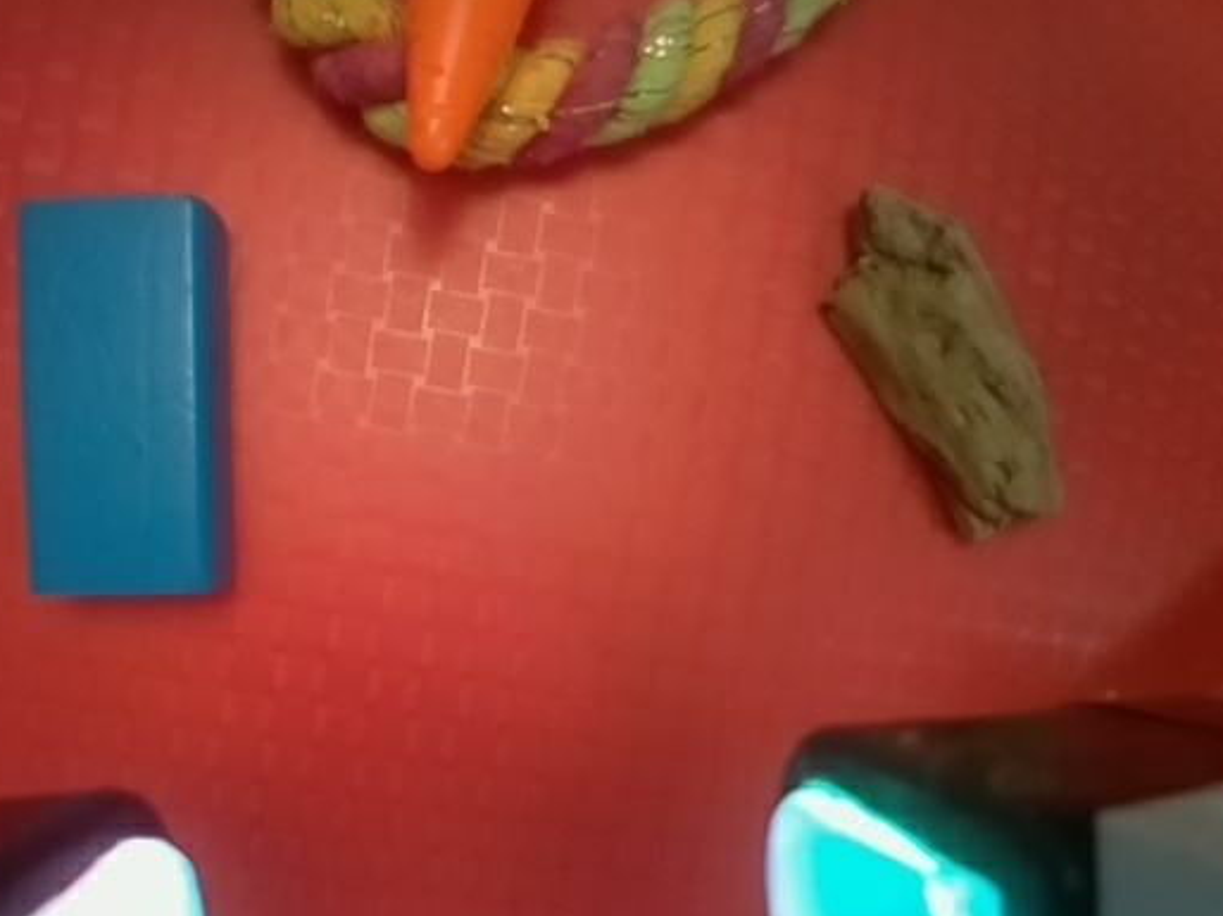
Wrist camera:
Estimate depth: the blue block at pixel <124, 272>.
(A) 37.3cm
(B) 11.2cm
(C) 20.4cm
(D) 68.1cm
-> (B) 11.2cm
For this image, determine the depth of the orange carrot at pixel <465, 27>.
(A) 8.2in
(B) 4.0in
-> (B) 4.0in
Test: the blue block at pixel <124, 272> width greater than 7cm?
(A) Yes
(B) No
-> (B) No
